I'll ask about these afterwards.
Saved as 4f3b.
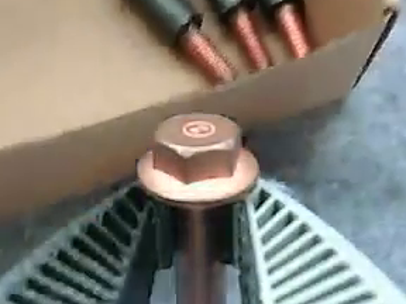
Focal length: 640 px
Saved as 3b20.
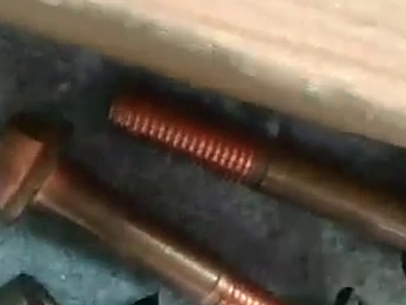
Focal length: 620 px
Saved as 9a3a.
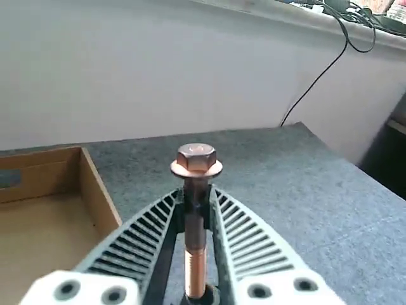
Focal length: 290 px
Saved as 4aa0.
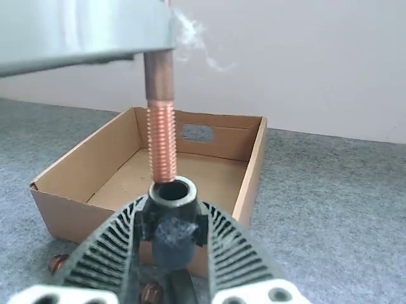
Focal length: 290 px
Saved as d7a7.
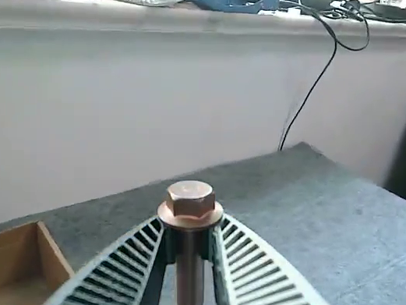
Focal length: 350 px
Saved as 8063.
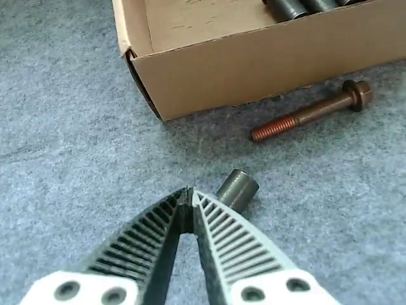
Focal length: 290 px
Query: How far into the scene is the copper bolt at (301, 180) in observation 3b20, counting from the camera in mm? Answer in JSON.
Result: {"estimate_mm": 113}
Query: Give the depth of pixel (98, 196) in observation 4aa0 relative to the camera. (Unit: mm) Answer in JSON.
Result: {"estimate_mm": 329}
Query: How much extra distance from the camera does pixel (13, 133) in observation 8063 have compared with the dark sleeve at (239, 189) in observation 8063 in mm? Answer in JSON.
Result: {"estimate_mm": 60}
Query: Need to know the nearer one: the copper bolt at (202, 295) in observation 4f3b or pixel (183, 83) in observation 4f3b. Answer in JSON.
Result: {"estimate": "copper bolt at (202, 295) in observation 4f3b"}
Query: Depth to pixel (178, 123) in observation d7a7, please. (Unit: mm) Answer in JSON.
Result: {"estimate_mm": 529}
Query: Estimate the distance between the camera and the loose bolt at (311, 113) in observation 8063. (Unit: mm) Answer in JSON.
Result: {"estimate_mm": 173}
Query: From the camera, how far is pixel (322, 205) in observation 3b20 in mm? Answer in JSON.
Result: {"estimate_mm": 114}
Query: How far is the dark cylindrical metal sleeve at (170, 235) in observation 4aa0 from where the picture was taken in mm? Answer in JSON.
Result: {"estimate_mm": 104}
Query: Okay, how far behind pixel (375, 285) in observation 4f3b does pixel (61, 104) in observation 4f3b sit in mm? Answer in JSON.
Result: {"estimate_mm": 159}
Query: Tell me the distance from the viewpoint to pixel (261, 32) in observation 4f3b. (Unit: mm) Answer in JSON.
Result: {"estimate_mm": 262}
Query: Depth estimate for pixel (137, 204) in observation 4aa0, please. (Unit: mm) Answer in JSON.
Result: {"estimate_mm": 114}
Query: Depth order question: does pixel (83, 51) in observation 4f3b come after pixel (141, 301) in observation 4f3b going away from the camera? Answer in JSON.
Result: {"estimate": true}
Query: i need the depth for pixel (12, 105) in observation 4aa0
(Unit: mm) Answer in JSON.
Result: {"estimate_mm": 631}
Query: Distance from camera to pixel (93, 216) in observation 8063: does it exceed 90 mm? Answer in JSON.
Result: {"estimate": true}
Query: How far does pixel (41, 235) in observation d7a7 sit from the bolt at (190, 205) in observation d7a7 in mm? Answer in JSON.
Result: {"estimate_mm": 266}
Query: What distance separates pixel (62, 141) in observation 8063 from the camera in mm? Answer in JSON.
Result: {"estimate_mm": 203}
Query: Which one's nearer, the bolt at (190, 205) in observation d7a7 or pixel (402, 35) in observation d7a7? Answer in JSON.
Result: {"estimate": "bolt at (190, 205) in observation d7a7"}
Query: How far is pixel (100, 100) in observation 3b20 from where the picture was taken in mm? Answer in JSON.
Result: {"estimate_mm": 114}
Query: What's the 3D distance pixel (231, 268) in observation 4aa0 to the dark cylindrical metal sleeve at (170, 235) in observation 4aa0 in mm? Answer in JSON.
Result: {"estimate_mm": 28}
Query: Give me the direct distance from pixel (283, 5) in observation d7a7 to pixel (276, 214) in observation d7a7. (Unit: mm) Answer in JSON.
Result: {"estimate_mm": 332}
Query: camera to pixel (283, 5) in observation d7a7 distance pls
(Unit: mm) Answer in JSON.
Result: {"estimate_mm": 574}
